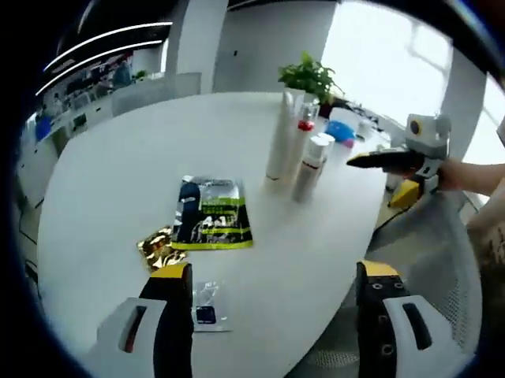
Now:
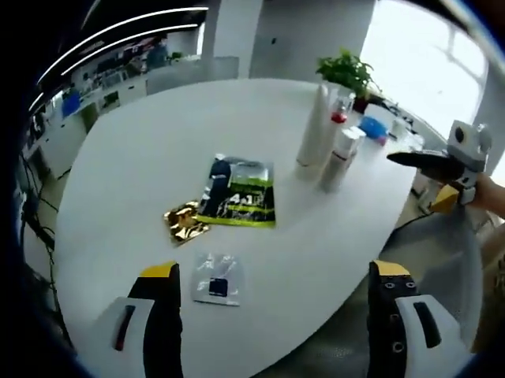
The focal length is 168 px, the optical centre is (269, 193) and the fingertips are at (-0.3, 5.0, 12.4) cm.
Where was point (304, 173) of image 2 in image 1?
[275, 187]
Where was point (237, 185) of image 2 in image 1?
[208, 207]
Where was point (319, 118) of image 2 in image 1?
[286, 128]
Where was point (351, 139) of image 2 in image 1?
[321, 146]
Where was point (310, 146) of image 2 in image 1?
[278, 158]
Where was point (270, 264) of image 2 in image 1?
[254, 285]
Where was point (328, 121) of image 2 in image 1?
[295, 130]
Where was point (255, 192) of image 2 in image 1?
[228, 212]
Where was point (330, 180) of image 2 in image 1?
[302, 191]
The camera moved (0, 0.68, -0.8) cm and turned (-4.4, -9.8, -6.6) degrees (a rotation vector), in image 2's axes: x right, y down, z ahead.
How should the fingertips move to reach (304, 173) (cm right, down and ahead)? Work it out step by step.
Same point in image 1: (275, 187)
Lens distortion: small
With the camera's turn undone = (275, 187) rotated by (4.4, 9.8, 6.6) degrees = (306, 176)
Parallax in y = 176 - 173 = 3 px, too small to triangulate
Estimated depth ≈ 31.4 cm
Right of the camera ≈ 6.7 cm
Down from the camera ≈ -3.8 cm
From the fingertips = (right, down, depth) - fingertips = (6.7, -3.8, 31.4) - (-0.3, 5.0, 12.4) = (7.0, -8.8, 19.0) cm
Between the fingers? no
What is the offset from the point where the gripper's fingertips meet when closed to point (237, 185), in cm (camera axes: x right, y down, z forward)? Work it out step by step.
Same point in image 1: (208, 207)
Lens distortion: small
With the camera's turn undone = (208, 207) rotated by (4.4, 9.8, 6.6) degrees = (239, 189)
Parallax in y = 189 - 185 = 4 px, too small to triangulate
Estimated depth ≈ 28.2 cm
Right of the camera = (x - centre x) · depth / focal length = (237 - 269) · 28.2 / 168 = -5.4 cm
Down from the camera = (y - centre y) · depth / focal length = (185 - 193) · 28.2 / 168 = -1.3 cm
From the fingertips = (right, down, depth) - fingertips = (-5.4, -1.3, 28.2) - (-0.3, 5.0, 12.4) = (-5.1, -6.3, 15.8) cm
Between the fingers? no
